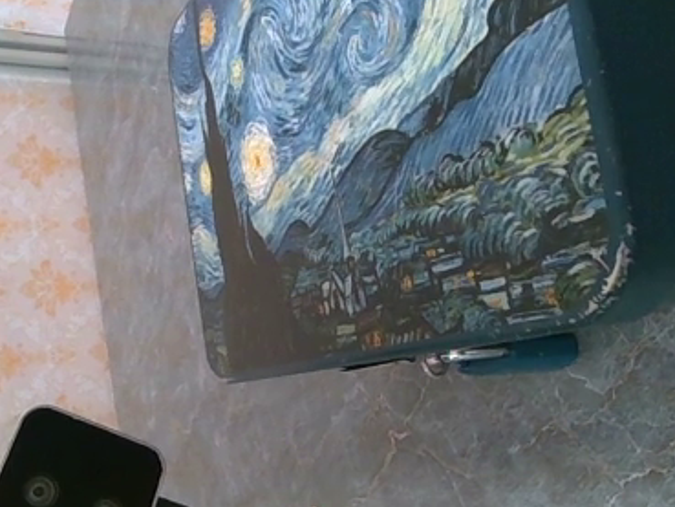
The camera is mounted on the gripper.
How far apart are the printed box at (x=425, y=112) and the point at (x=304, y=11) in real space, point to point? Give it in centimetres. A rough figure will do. Around 6 centimeters.
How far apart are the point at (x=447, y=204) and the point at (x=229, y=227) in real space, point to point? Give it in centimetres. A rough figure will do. Around 10 centimeters.
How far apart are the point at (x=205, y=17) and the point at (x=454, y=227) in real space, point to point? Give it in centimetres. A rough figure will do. Around 13 centimeters.
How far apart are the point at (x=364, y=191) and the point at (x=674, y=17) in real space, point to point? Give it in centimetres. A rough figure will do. Around 7 centimeters.
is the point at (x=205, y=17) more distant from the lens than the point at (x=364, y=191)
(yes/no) Yes
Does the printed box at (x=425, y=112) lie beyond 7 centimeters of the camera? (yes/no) Yes
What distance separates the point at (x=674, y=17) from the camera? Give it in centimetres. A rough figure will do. I'd estimate 12 centimeters.
